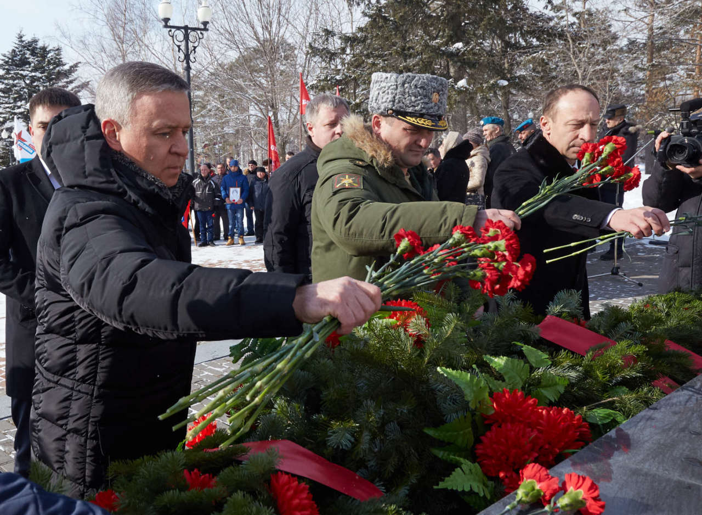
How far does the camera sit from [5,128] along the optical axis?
34719mm

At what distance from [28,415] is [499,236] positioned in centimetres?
258

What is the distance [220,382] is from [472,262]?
0.67 meters

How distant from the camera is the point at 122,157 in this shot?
5.05 ft

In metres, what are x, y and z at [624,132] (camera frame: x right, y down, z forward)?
(4.11, -1.88, 8.90)

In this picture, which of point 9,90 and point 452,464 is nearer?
point 452,464

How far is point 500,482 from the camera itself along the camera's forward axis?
4.26ft

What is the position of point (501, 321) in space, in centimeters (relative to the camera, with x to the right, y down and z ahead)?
(49, 21, 193)

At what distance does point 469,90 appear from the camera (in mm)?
21281

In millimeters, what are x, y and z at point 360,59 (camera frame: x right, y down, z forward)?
(378, -7809, 23312)

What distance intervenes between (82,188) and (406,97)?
1.34m

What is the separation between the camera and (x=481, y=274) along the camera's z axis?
1378mm

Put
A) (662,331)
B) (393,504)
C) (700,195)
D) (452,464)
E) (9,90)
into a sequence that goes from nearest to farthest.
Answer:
(393,504) < (452,464) < (662,331) < (700,195) < (9,90)

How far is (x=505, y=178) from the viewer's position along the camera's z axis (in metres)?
2.80

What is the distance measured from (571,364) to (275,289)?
1030 mm

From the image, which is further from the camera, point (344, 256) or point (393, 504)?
point (344, 256)

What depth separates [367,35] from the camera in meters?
23.4

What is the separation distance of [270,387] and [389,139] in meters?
1.48

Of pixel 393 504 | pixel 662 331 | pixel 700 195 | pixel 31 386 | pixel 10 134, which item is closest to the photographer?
pixel 393 504

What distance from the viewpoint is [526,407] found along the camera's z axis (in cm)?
141

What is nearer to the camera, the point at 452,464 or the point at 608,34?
the point at 452,464

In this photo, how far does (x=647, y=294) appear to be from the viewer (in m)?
6.90

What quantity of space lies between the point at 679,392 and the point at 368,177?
3.98ft
